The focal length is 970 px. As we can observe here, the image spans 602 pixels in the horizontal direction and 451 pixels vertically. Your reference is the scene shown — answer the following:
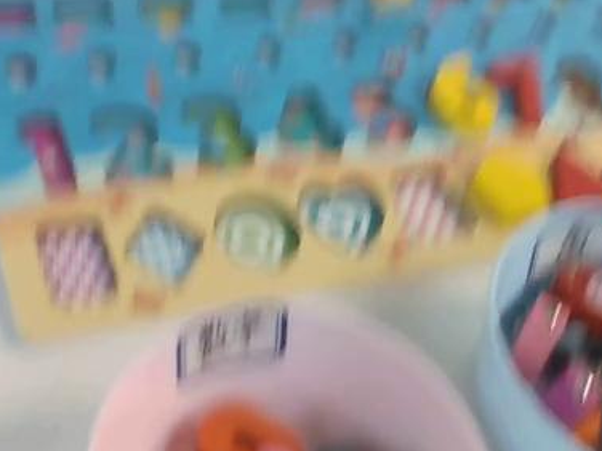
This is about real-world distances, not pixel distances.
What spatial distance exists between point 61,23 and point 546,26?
0.24 meters

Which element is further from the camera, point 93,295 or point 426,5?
point 426,5

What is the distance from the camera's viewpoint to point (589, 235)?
367 mm

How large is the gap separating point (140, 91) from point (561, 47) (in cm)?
21.8

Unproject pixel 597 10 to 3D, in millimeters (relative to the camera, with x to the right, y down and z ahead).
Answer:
(157, -114, 519)

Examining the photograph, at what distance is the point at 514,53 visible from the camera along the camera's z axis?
0.48m

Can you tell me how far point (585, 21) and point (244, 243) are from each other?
0.24 metres

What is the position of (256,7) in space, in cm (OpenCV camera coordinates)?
(-2.0, -10.2, 45.8)

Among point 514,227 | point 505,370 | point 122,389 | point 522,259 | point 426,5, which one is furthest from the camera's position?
point 426,5

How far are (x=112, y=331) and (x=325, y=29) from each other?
0.19 metres

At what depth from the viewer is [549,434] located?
303mm

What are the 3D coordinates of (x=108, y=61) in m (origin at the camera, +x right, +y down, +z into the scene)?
(-0.081, -0.069, 0.415)

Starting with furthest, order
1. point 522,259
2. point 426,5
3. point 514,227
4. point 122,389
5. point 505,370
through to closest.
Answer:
point 426,5 → point 514,227 → point 522,259 → point 505,370 → point 122,389

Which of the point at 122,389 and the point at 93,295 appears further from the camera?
the point at 93,295

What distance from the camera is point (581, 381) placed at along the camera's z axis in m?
0.33

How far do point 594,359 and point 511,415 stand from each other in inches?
2.09

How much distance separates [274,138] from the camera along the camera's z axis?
410 mm

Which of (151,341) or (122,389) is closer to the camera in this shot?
(122,389)

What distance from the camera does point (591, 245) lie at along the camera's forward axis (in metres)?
0.37

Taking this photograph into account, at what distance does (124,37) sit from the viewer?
1.397 feet

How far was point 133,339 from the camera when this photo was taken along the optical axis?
0.34 meters

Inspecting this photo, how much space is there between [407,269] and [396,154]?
0.196 ft

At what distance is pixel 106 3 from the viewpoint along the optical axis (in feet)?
1.43
